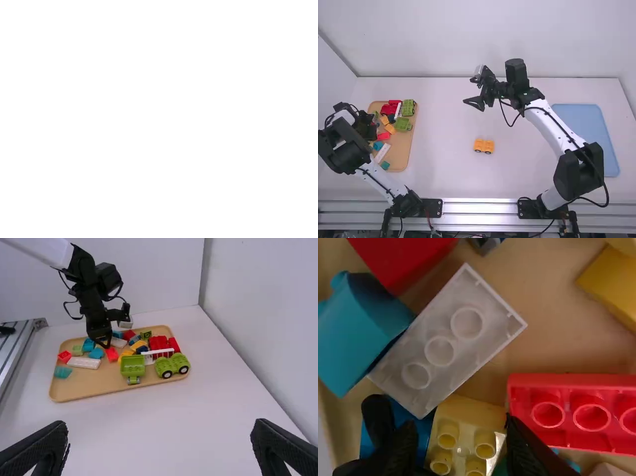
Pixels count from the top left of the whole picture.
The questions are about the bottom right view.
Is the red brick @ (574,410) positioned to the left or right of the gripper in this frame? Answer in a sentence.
Relative to my fingers, the red brick @ (574,410) is on my right.
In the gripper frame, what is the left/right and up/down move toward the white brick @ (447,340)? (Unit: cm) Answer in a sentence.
Aligning the claw with the white brick @ (447,340) in the gripper frame takes 0.6 centimetres to the left and 3.9 centimetres up.
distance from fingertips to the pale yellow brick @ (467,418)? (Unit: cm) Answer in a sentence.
The straight-line distance between the gripper tips and the pale yellow brick @ (467,418) is 0.5 centimetres.
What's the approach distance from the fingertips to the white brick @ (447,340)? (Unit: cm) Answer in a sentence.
The gripper's remaining advance to be level with the white brick @ (447,340) is 0.8 centimetres.
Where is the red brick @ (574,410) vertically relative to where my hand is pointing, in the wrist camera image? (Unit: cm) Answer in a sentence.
In the eye-in-hand camera, the up/down gap between the gripper's aim and the red brick @ (574,410) is 1.2 centimetres up.
